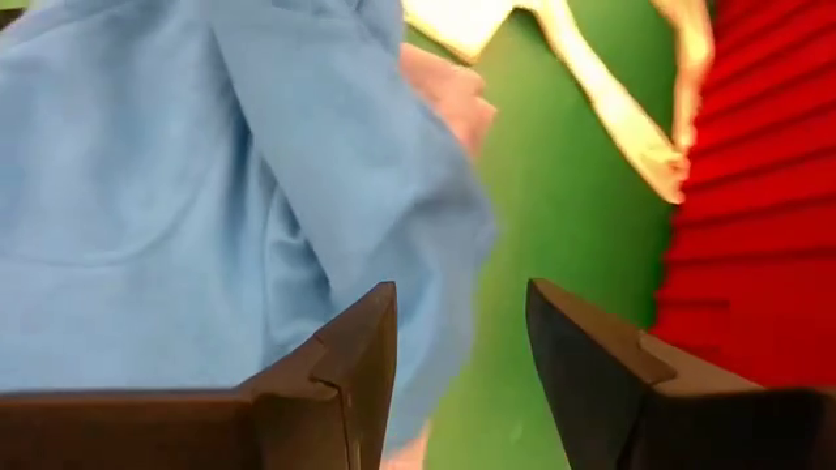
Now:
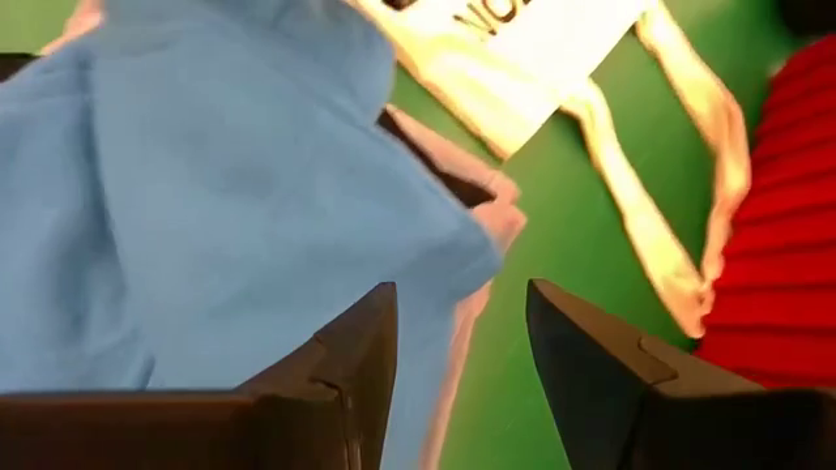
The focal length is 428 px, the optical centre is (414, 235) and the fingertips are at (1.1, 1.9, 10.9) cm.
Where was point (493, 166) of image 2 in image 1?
[458, 69]
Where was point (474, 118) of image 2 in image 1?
[429, 24]
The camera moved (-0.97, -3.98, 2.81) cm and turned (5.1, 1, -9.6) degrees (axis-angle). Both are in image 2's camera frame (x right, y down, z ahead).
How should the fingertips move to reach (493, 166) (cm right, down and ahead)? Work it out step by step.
Same point in image 1: (458, 69)
Lens distortion: small
Without the rotation = (458, 69) rotated by (-5.1, -1, 9.6) degrees = (472, 120)
Shift in y = 120 − 166 = -46 px
Pixels from centre = 120 − 235 = -115 px
Depth = (focal length × move down − pixels from centre × move ahead) / shift = (428 × (-3.98) − (-115) × 2.81) / (-46) = (-1703.44 − (-323.15)) / (-46) = -1380.29 / (-46) = 30.0 cm
Right of the camera = (x − centre x) × depth / focal length = (493 − 414) × 30.0 / 428 = 5.5 cm
Down from the camera = (y − centre y) × depth / focal length = (166 − 235) × 30.0 / 428 = -4.8 cm
From the fingertips = (right, down, depth) − fingertips = (5.5, -4.8, 30.0) − (1.1, 1.9, 10.9) = (4.4, -6.7, 19.1) cm
Between the fingers? no
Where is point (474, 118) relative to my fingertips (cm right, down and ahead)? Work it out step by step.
Same point in image 1: (429, 24)
Lens distortion: small
Without the rotation = (429, 24) rotated by (-5.1, -1, 9.6) degrees = (452, 74)
Shift in y = 74 − 118 = -44 px
Pixels from centre = 74 − 235 = -161 px
Depth = (focal length × move down − pixels from centre × move ahead) / shift = (428 × (-3.98) − (-161) × 2.81) / (-44) = (-1703.44 − (-452.41)) / (-44) = -1251.03 / (-44) = 28.4 cm
Right of the camera = (x − centre x) × depth / focal length = (474 − 414) × 28.4 / 428 = 4.0 cm
Down from the camera = (y − centre y) × depth / focal length = (118 − 235) × 28.4 / 428 = -7.8 cm
From the fingertips = (right, down, depth) − fingertips = (4.0, -7.8, 28.4) − (1.1, 1.9, 10.9) = (2.9, -9.7, 17.5) cm
Between the fingers? no
